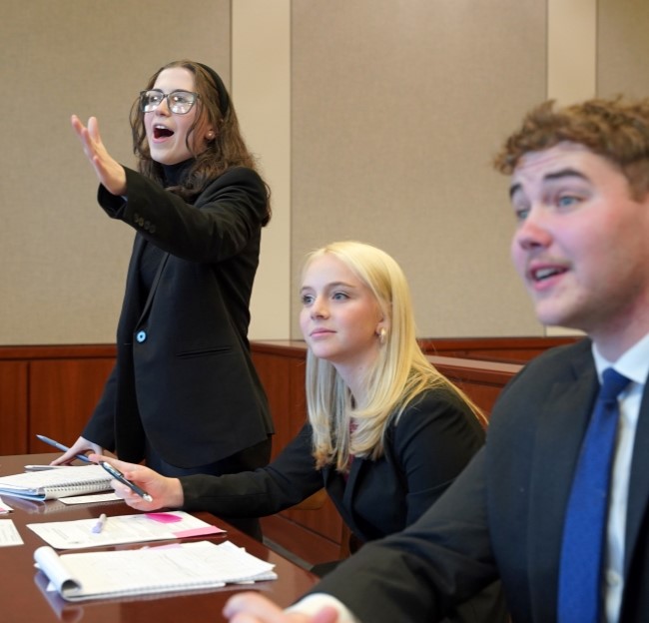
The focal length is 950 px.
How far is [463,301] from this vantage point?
6.66m

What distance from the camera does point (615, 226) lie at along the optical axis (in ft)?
3.66

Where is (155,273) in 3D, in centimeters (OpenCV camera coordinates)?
(-44, -10, 249)

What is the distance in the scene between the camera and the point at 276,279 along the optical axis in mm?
6211

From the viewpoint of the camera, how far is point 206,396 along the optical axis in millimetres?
2367

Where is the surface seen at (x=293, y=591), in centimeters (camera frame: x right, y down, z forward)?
(-5, 42, 142)

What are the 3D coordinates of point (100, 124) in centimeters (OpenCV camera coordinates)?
(-136, -113, 576)

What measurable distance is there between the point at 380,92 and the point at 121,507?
190 inches

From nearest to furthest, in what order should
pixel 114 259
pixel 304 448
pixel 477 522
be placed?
pixel 477 522 → pixel 304 448 → pixel 114 259

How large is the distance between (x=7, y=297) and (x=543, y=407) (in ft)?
15.8

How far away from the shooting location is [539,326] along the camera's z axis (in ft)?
22.5

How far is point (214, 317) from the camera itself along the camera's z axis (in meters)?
2.39

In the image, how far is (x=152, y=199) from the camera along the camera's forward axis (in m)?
2.07

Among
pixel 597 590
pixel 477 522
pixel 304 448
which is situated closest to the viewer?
pixel 597 590

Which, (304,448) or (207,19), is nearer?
(304,448)

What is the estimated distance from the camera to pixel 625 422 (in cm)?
117

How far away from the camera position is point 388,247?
21.3 feet

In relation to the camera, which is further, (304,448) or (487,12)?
(487,12)

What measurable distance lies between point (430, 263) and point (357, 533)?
15.0 ft

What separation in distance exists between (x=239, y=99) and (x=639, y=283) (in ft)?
16.9

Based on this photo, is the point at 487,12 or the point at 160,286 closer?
the point at 160,286

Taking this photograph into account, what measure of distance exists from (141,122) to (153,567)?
154cm

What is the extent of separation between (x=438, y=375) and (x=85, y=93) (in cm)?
415
